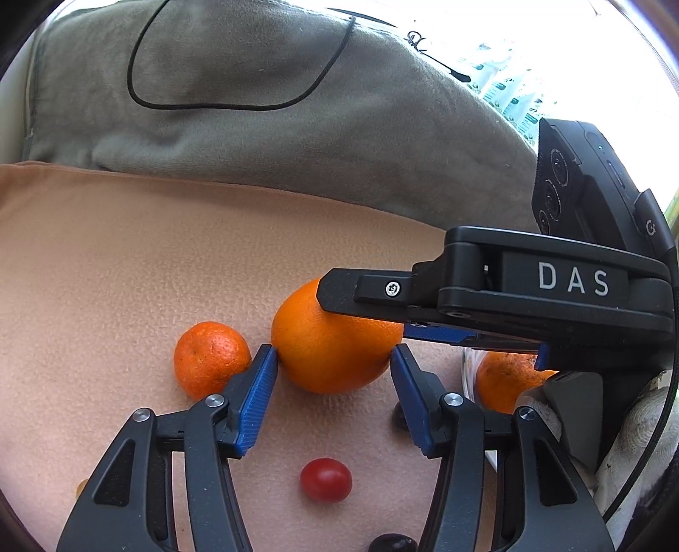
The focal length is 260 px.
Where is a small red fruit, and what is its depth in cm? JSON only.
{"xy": [324, 478], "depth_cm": 9.4}
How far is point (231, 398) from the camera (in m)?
0.079
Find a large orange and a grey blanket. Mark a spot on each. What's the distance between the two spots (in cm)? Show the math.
Large orange: pixel (326, 351), depth ≈ 11.0 cm
Grey blanket: pixel (390, 135), depth ≈ 19.9 cm
Difference in the image plane ≈ 16.7 cm
Depth difference = 19.9 - 11.0 = 8.9 cm
Straight-line distance = √(difference in the image plane² + depth difference²) = √(16.7² + 8.9²) = 18.9 cm
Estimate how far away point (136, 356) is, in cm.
10.9
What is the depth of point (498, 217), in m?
0.320
